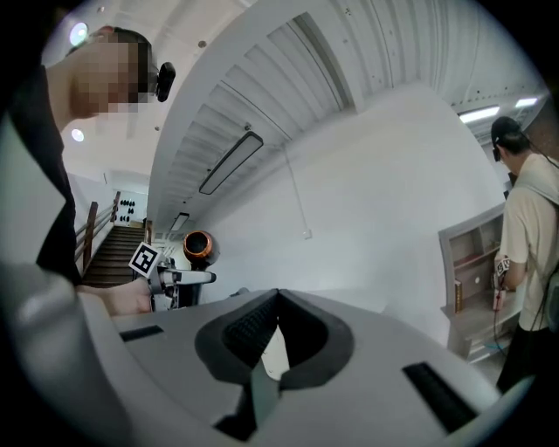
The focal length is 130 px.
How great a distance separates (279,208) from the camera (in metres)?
1.58

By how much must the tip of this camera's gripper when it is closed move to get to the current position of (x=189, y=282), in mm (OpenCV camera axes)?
(-184, 73, 125)

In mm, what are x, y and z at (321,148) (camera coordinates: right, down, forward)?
(451, -809, 1306)

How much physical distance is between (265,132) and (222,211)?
165.0 centimetres

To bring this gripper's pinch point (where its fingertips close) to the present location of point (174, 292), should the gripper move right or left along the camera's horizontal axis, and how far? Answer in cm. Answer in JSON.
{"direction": "left", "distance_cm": 23.7}

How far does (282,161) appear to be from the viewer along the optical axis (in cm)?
163.2

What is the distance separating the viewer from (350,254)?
41.14 inches

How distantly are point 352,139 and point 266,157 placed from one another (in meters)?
1.17

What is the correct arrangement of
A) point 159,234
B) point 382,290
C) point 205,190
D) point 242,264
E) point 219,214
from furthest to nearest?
point 159,234
point 219,214
point 242,264
point 205,190
point 382,290

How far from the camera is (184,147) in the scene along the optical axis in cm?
130.5

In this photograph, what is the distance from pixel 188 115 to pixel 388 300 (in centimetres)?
237.6

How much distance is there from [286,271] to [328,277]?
485 millimetres

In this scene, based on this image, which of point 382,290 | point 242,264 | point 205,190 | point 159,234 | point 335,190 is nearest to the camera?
point 382,290

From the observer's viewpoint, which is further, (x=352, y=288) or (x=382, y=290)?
(x=352, y=288)

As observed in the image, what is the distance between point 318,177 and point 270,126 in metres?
0.84

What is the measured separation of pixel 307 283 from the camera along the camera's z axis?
125.5cm

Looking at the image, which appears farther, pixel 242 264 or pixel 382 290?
pixel 242 264

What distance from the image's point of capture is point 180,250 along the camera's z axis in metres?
4.15

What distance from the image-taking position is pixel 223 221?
237.3cm

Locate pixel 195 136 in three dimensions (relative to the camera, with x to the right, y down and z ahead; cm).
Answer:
(-99.3, -99.9, 121.7)

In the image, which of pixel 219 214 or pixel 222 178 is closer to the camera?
pixel 222 178

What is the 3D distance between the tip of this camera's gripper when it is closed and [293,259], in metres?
1.33

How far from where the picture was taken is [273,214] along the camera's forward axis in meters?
1.62

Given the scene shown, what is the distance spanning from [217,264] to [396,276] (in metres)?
2.71

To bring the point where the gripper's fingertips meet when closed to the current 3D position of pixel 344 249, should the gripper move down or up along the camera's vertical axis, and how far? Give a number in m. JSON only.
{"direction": "down", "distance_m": 0.183}

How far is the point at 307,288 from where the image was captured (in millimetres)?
1245

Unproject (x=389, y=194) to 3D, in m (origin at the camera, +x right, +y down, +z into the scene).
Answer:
(0.893, -0.231, 0.887)
